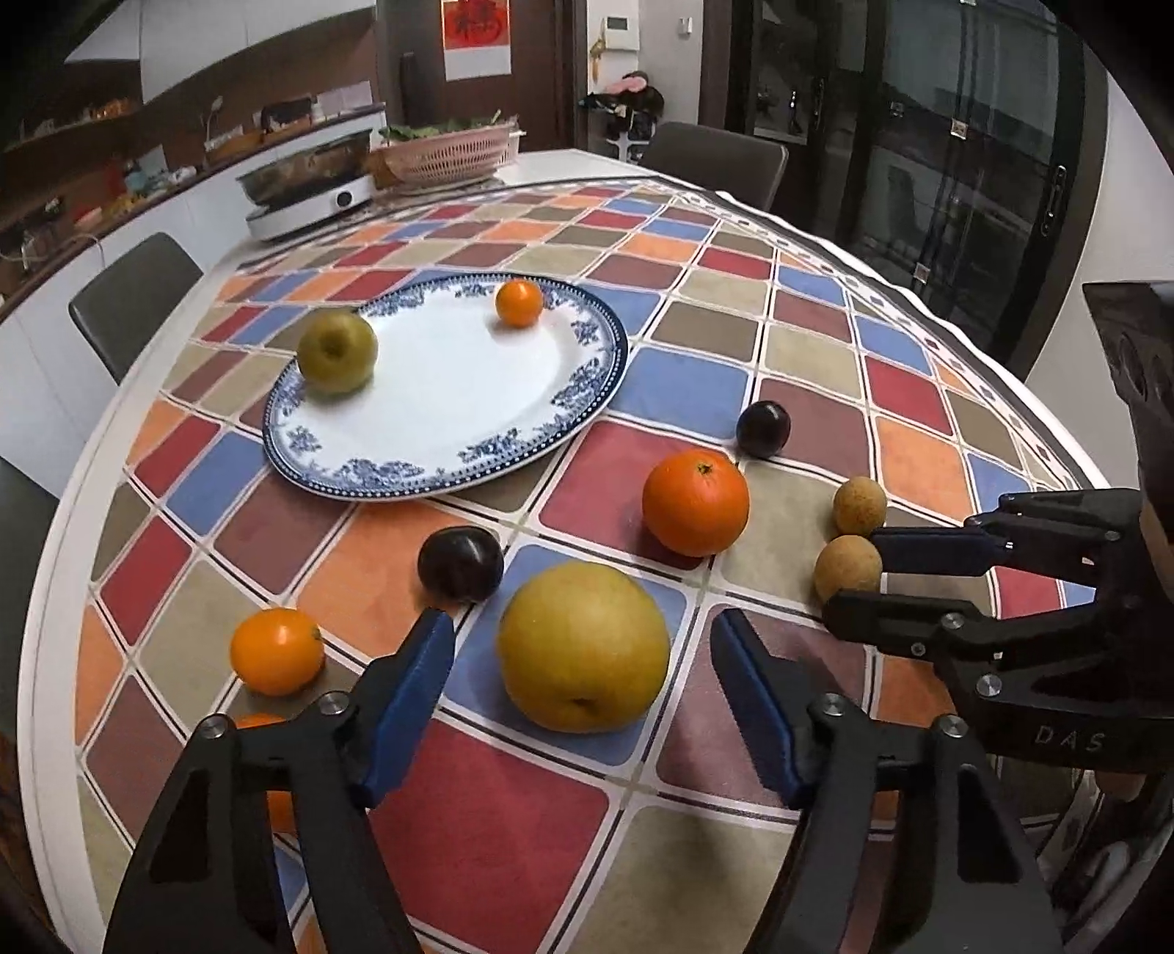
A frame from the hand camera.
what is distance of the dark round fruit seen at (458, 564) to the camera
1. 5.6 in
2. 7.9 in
1. 5.6 in

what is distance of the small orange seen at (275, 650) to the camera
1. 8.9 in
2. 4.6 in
2. 4.6 in

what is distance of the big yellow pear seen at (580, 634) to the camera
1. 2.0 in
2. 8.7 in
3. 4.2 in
3. 4.2 in

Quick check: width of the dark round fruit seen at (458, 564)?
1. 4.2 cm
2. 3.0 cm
2. 3.0 cm

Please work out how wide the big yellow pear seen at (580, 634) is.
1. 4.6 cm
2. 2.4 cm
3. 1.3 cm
1. 4.6 cm

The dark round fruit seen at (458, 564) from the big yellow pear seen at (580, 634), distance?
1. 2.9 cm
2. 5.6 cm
2. 5.6 cm

